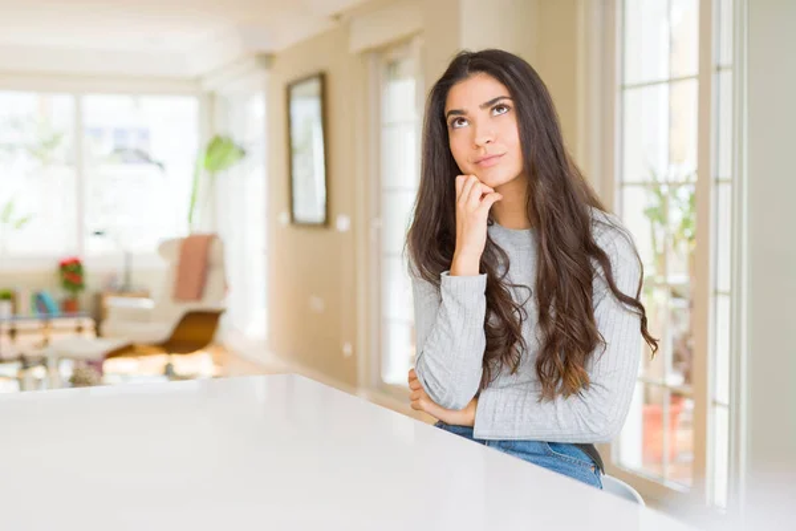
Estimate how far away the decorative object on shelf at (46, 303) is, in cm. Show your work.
Endpoints: (33, 305), (58, 305)
Actual span ≈ 20.4 cm
Span in the image = 58 − 33 = 25 px
Focal length ≈ 1030 px
Depth = focal length × actual span / span in the image = 1030 × 20.4 / 25 = 840.5 cm
